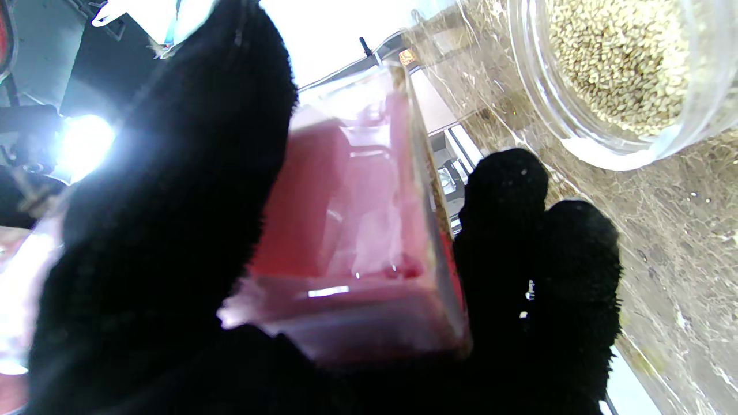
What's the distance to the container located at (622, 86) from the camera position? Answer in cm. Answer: Its depth is about 12.0 cm.
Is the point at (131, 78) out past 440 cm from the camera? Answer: No.
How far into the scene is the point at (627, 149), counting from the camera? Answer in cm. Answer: Around 10.7 cm.
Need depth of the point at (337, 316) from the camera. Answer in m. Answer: Approximately 0.067 m.
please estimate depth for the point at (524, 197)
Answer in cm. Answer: The camera is 8.4 cm from the point at (524, 197).
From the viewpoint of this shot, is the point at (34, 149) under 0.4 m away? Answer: Yes.
